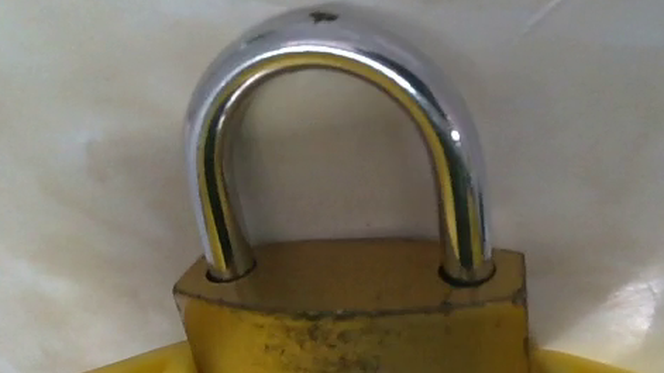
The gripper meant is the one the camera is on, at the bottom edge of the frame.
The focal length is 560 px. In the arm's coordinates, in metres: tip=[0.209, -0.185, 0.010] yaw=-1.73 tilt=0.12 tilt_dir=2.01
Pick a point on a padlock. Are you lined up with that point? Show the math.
Padlock: at (363, 365)
Going straight down, the gripper lands at: (371, 371)
Error right in the picture ~ 0.000 m
Error up in the picture ~ 0.018 m
Picture right, in the arm's axes = (cos(yaw), sin(yaw)) = (cos(-1.73), sin(-1.73)) = (-0.159, -0.987)
Picture up, in the arm's axes = (-sin(yaw), cos(yaw)) = (0.987, -0.159)
Move = error right * picture right + error up * picture up = 0.000 * (-0.159, -0.987) + 0.018 * (0.987, -0.159) = (0.018, -0.003) m
New position = tip + move = (0.209, -0.185) + (0.018, -0.003) = (0.227, -0.188) m
Length of the move = sqrt(0.018**2 + (-0.003)**2) = 0.018 m
Lined up (within 0.02 m)? 0.018 < 0.02, so yes
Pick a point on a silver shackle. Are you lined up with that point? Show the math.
Silver shackle: at (330, 38)
Going straight down, the gripper lands at: (371, 371)
Error right in the picture ~ -0.004 m
Error up in the picture ~ 0.058 m
Picture right, in the arm's axes = (cos(yaw), sin(yaw)) = (cos(-1.73), sin(-1.73)) = (-0.159, -0.987)
Picture up, in the arm's axes = (-sin(yaw), cos(yaw)) = (0.987, -0.159)
Move = error right * picture right + error up * picture up = -0.004 * (-0.159, -0.987) + 0.058 * (0.987, -0.159) = (0.058, -0.005) m
New position = tip + move = (0.209, -0.185) + (0.058, -0.005) = (0.267, -0.190) m
Length of the move = sqrt(0.058**2 + (-0.005)**2) = 0.058 m
Lined up (within 0.02 m)? 0.058 >= 0.02, so no
